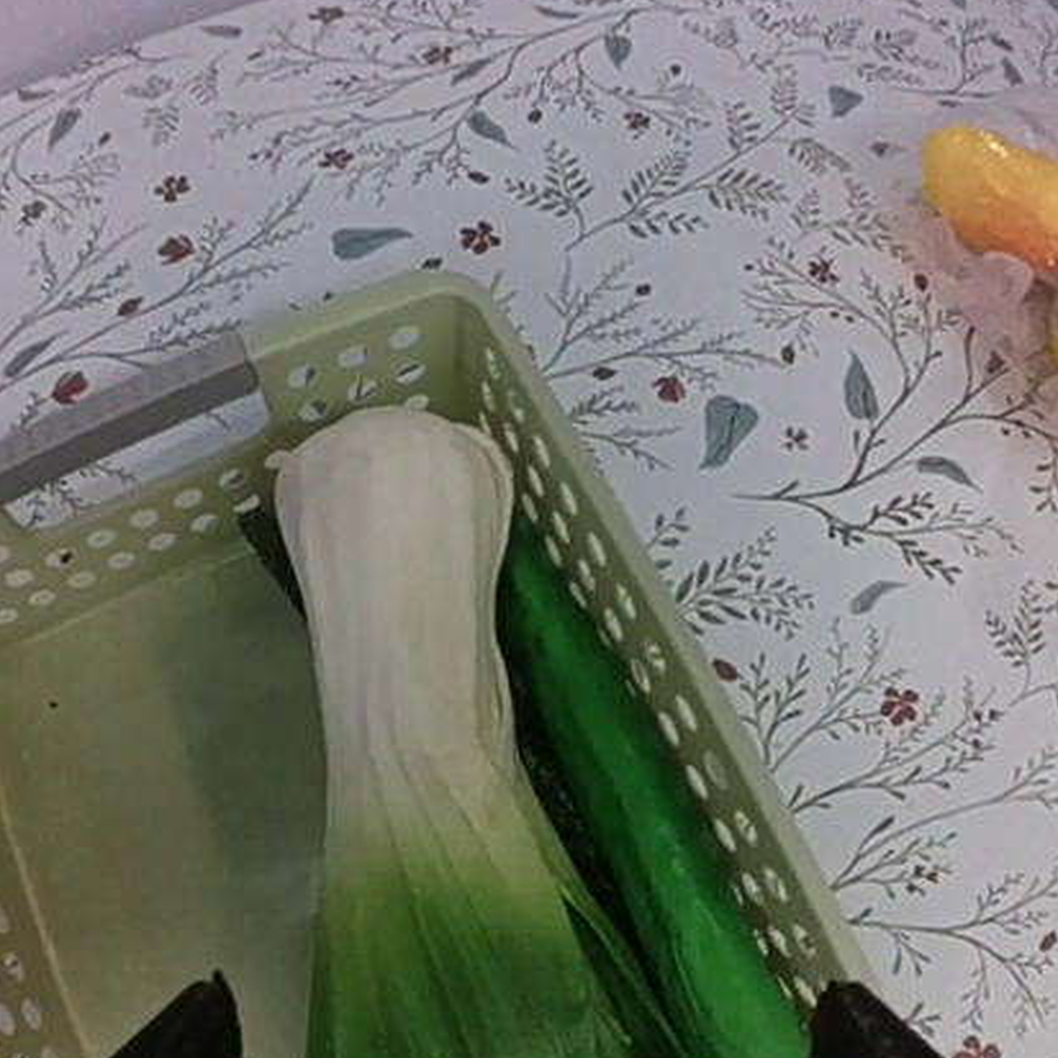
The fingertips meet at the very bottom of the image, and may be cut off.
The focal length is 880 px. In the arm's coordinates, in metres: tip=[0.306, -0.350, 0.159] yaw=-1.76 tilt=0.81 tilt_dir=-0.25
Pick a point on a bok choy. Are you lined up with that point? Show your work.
Bok choy: at (404, 756)
Going straight down, the gripper lands at: (501, 978)
Error right in the image ≈ -0.021 m
Error up in the image ≈ 0.048 m
Image right, in the arm's axes = (cos(yaw), sin(yaw)) = (cos(-1.76), sin(-1.76)) = (-0.188, -0.982)
Image up, in the arm's axes = (-sin(yaw), cos(yaw)) = (0.982, -0.188)
Move = error right × image right + error up × image up = -0.021 × (-0.188, -0.982) + 0.048 × (0.982, -0.188) = (0.051, 0.012) m
New position = tip + move = (0.306, -0.350) + (0.051, 0.012) = (0.357, -0.338) m
Length of the move = √(0.051² + 0.012²) = 0.052 m
Lined up (within 0.02 m)? 0.052 ≥ 0.02, so no
